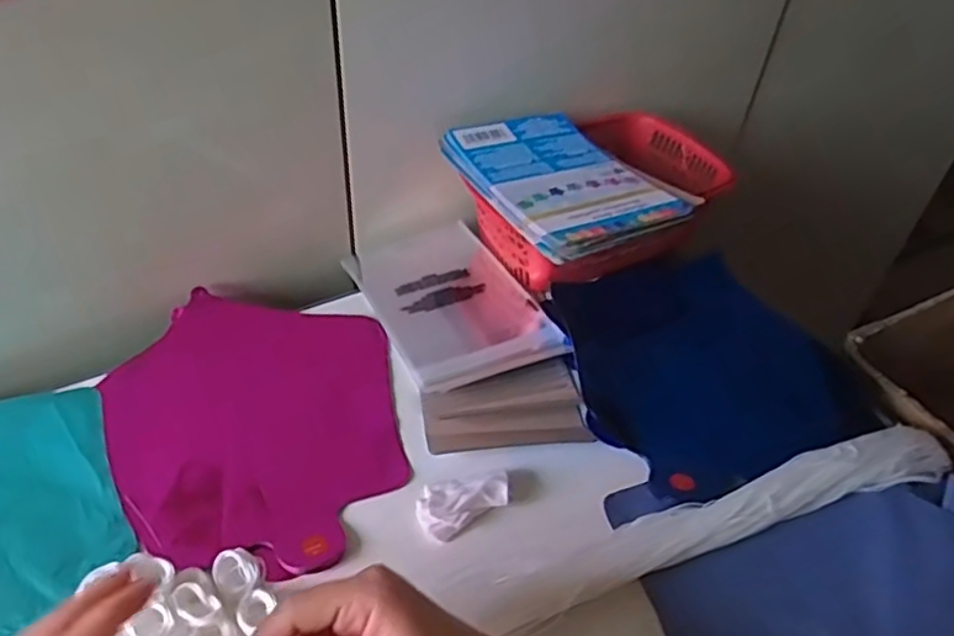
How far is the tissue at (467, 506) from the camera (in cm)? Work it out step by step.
Edge pixels: (415, 517), (511, 498)
Real span ≈ 6.2 cm
Span in pixels = √((511 − 415)² + (517 − 498)²) = 98 px
Focal length ≈ 720 px
Distance = focal length × real span ÷ span in pixels = 720 × 6.2 ÷ 98 = 45.6 cm
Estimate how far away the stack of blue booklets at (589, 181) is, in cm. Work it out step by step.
Edge pixels: (442, 139), (704, 199)
Real span ≈ 20.9 cm
Span in pixels = √((704 − 442)² + (199 − 139)²) = 269 px
Distance = focal length × real span ÷ span in pixels = 720 × 20.9 ÷ 269 = 55.9 cm
